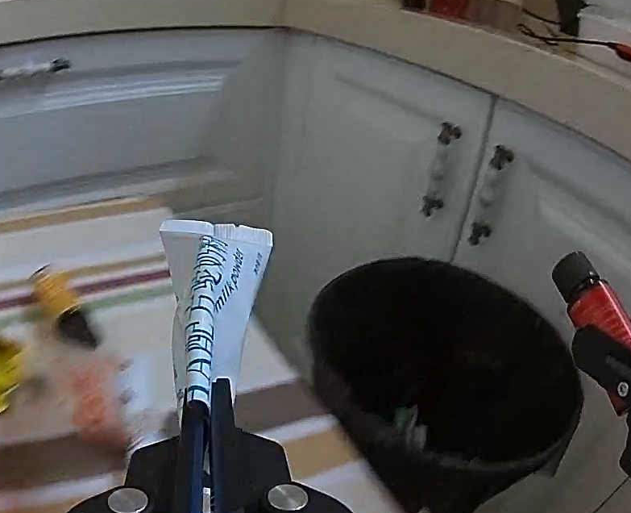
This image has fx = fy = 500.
**Question:** Tell me the distance from the viewpoint to pixel column 139, row 174. Use inches.
**Answer:** about 28.9 inches

**Question:** Tell which is farther away: pixel column 34, row 373 or pixel column 331, row 134.
**Answer:** pixel column 331, row 134

**Question:** the depth at pixel column 367, row 68 in inches?
**Answer:** about 25.4 inches

**Question:** Is pixel column 427, row 484 in excess of 27 inches from the lens?
**Answer:** nope

